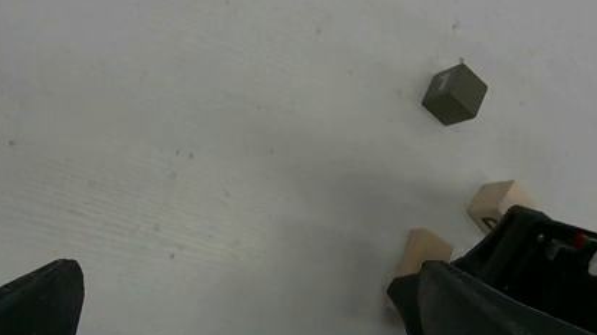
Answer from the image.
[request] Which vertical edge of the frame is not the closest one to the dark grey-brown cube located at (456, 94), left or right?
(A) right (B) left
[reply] (B)
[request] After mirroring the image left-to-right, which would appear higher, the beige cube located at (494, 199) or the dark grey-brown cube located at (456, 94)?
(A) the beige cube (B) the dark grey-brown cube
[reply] (B)
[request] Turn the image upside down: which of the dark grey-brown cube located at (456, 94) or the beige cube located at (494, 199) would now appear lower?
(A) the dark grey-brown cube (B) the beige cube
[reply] (A)
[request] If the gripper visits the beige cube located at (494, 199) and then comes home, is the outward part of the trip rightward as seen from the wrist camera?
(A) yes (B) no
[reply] (A)
